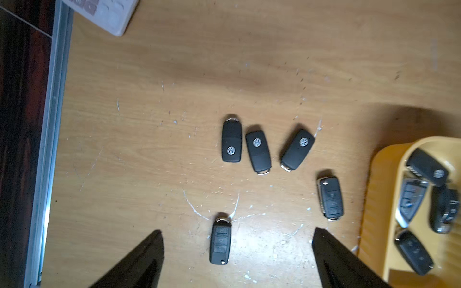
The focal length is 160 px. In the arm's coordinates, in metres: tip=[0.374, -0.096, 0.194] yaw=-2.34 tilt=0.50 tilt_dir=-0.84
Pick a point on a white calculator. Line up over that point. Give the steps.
White calculator: at (105, 12)
Spot straight below the gripper: (232, 180)
Gap right in the picture ≈ -0.209 m
Gap up in the picture ≈ 0.264 m
Picture right, in the arm's axes = (cos(yaw), sin(yaw)) = (cos(-2.34), sin(-2.34)) = (-0.696, -0.718)
Picture up, in the arm's axes = (-sin(yaw), cos(yaw)) = (0.718, -0.696)
Move = gap right * picture right + gap up * picture up = -0.209 * (-0.696, -0.718) + 0.264 * (0.718, -0.696) = (0.335, -0.034) m
New position = tip + move = (0.374, -0.096) + (0.335, -0.034) = (0.709, -0.130) m
Distance to move = sqrt(0.335^2 + (-0.034)^2) = 0.337 m
Lined up before moving (within 0.02 m)? 0.337 >= 0.02, so no
